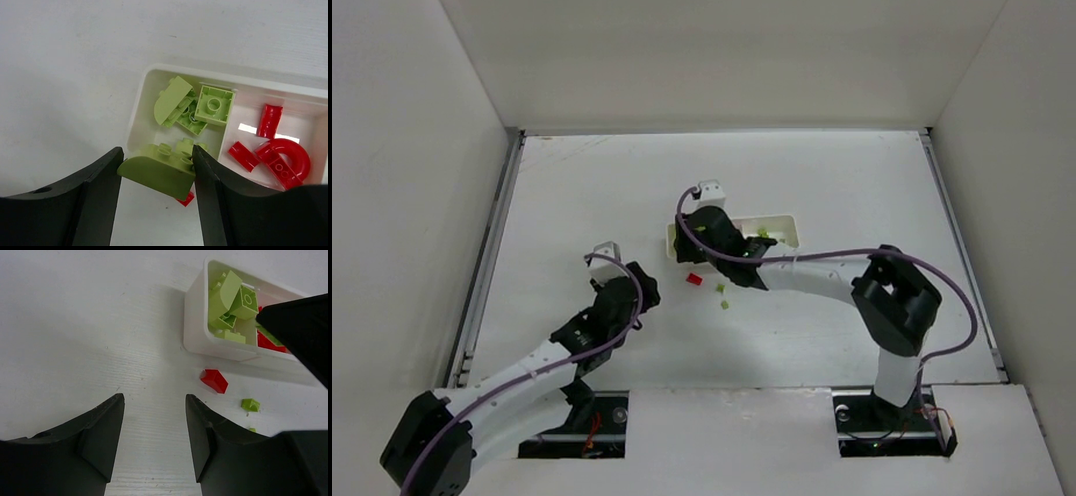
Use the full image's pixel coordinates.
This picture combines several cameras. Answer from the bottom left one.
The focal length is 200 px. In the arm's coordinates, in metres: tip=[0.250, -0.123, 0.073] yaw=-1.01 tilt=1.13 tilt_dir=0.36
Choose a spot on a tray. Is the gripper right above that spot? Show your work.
Tray: pixel (194, 316)
Where the gripper would land: (133, 403)
Gap right in the image ≈ 0.054 m
Gap up in the image ≈ 0.091 m
Image right, in the arm's axes = (cos(yaw), sin(yaw)) = (cos(-1.01), sin(-1.01)) = (0.532, -0.847)
Image up, in the arm's axes = (-sin(yaw), cos(yaw)) = (0.847, 0.532)
Move = gap right × image right + gap up × image up = 0.054 × (0.532, -0.847) + 0.091 × (0.847, 0.532) = (0.106, 0.003) m
New position = tip + move = (0.250, -0.123) + (0.106, 0.003) = (0.356, -0.120) m
Length of the move = √(0.106² + 0.003²) = 0.106 m
Lined up (within 0.02 m)? 0.106 ≥ 0.02, so no
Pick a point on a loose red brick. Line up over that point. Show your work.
Loose red brick: pixel (214, 380)
Where the gripper would land: (133, 403)
Gap right in the image ≈ 0.094 m
Gap up in the image ≈ 0.029 m
Image right, in the arm's axes = (cos(yaw), sin(yaw)) = (cos(-1.01), sin(-1.01)) = (0.532, -0.847)
Image up, in the arm's axes = (-sin(yaw), cos(yaw)) = (0.847, 0.532)
Move = gap right × image right + gap up × image up = 0.094 × (0.532, -0.847) + 0.029 × (0.847, 0.532) = (0.075, -0.064) m
New position = tip + move = (0.250, -0.123) + (0.075, -0.064) = (0.325, -0.187) m
Length of the move = √(0.075² + (-0.064)²) = 0.099 m
Lined up before the move (within 0.02 m)? 0.099 ≥ 0.02, so no
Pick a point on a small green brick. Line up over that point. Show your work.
Small green brick: pixel (249, 403)
Where the gripper would land: (133, 403)
Gap right in the image ≈ 0.153 m
Gap up in the image ≈ 0.002 m
Image right, in the arm's axes = (cos(yaw), sin(yaw)) = (cos(-1.01), sin(-1.01)) = (0.532, -0.847)
Image up, in the arm's axes = (-sin(yaw), cos(yaw)) = (0.847, 0.532)
Move = gap right × image right + gap up × image up = 0.153 × (0.532, -0.847) + 0.002 × (0.847, 0.532) = (0.083, -0.129) m
New position = tip + move = (0.250, -0.123) + (0.083, -0.129) = (0.333, -0.252) m
Length of the move = √(0.083² + (-0.129)²) = 0.153 m
Lined up before the move (within 0.02 m)? 0.153 ≥ 0.02, so no
